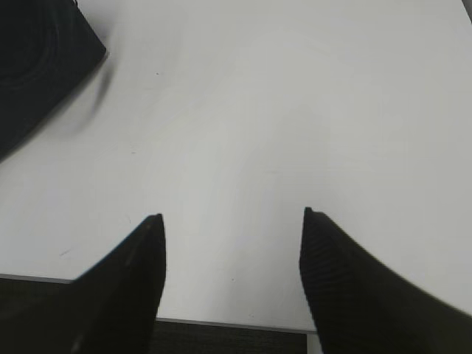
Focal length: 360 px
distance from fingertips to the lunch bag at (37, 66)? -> 0.346 m
